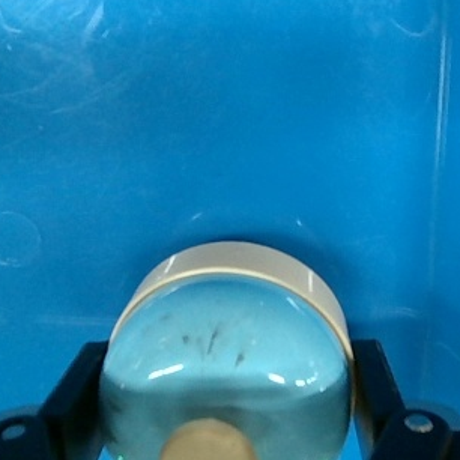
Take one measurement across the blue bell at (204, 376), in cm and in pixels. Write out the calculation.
Real size ≈ 5.7 cm
Edge pixels: (101, 376), (352, 376)
Size in the image = 352 − 101 = 251 px
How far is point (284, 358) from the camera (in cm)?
12.3
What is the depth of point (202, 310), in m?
0.127
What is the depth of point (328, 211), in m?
0.153
